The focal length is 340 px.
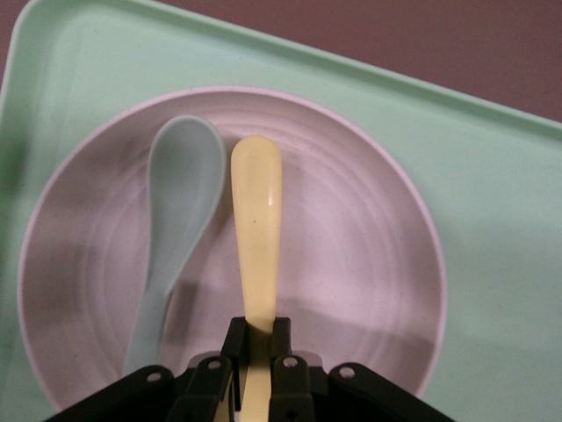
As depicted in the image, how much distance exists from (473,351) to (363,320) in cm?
6.4

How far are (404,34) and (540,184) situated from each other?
0.343ft

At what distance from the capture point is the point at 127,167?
0.546 ft

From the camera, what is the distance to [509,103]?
174 millimetres

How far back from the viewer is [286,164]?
0.172 meters

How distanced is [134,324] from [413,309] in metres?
0.141

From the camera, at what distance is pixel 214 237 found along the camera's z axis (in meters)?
0.175

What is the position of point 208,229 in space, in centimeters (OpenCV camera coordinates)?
(-3.8, 0.9, 17.4)

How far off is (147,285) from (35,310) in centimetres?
5.3

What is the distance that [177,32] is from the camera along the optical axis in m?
0.170

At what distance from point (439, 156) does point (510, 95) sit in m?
0.049

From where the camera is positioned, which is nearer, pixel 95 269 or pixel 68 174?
pixel 68 174

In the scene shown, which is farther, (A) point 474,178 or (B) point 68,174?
(A) point 474,178

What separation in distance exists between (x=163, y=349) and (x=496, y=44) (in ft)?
0.773

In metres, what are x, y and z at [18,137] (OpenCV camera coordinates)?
(-0.134, -0.038, 0.170)

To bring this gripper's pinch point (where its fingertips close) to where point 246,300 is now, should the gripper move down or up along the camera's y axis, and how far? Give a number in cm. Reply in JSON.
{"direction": "up", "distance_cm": 2.1}

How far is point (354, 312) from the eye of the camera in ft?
0.588

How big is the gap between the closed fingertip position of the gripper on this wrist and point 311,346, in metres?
0.033

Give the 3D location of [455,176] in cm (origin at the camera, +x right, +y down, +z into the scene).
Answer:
(8.9, -1.9, 17.5)

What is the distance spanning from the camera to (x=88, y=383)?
17.6cm

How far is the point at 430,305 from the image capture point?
16.3 cm

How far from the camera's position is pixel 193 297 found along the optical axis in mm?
178

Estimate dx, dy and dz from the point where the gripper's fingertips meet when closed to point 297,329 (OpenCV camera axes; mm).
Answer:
(18, 2, 16)

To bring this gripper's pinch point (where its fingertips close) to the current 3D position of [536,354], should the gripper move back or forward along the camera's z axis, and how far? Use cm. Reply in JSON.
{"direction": "forward", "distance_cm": 2.0}
